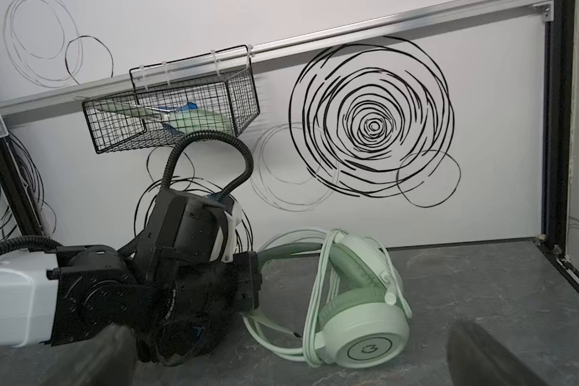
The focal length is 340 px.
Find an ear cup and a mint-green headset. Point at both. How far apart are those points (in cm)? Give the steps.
Ear cup: pixel (352, 298), depth ~ 39.2 cm
Mint-green headset: pixel (355, 331), depth ~ 37.6 cm
Gap across the image ~ 2.8 cm
Depth gap = 39.2 - 37.6 = 1.6 cm
Straight-line distance = sqrt(gap across the image**2 + depth gap**2) = sqrt(2.8**2 + 1.6**2) = 3.2 cm
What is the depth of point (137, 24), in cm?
70.4
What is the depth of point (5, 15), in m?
0.756
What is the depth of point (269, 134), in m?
0.727
